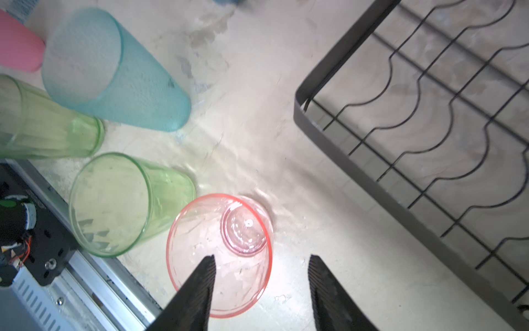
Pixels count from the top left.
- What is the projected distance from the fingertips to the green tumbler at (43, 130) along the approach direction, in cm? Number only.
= 13.5
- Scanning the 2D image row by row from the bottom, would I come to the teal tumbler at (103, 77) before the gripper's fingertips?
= no
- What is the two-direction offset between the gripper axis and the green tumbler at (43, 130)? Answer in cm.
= left: 24.5, up: 2.7
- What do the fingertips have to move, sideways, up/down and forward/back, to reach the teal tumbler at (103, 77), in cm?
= left: 12.7, up: 7.9, forward: 9.6
